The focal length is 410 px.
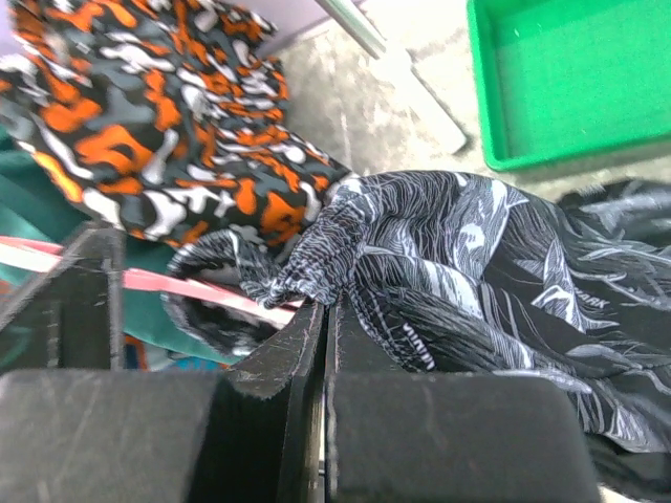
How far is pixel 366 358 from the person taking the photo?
0.278ft

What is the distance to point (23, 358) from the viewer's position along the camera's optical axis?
16.2 cm

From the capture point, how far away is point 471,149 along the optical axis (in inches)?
21.87

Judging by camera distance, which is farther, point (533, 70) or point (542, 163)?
point (533, 70)

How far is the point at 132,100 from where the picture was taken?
375 mm

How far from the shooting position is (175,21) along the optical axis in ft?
1.724

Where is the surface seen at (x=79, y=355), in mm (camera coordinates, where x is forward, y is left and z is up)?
(171, 111, -45)

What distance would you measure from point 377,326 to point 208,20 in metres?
0.703

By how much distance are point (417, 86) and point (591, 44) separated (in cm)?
21.8

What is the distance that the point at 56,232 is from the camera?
14.31 inches

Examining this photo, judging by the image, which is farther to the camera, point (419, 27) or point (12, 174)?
point (419, 27)

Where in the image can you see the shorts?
(472, 262)

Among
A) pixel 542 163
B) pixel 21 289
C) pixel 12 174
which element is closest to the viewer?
pixel 21 289

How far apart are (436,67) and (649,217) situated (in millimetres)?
350

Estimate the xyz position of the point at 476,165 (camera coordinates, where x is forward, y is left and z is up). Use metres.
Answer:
(0.548, -0.177, 0.112)

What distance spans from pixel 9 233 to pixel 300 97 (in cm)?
51.6

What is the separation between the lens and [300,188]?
0.506 meters

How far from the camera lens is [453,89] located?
583 mm
